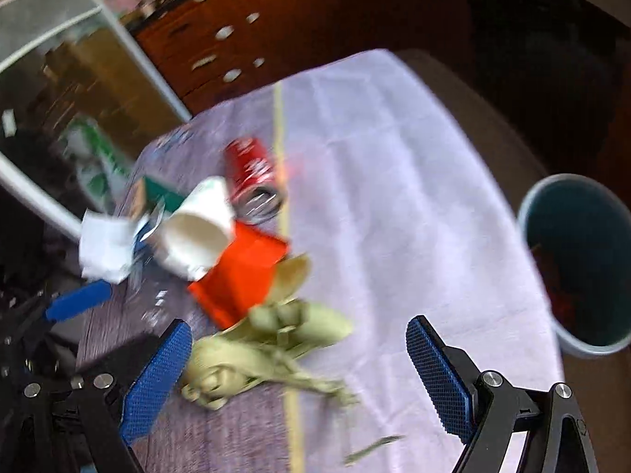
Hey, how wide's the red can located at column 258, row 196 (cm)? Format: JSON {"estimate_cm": 5.0}
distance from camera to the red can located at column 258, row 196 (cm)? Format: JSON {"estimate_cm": 28.3}
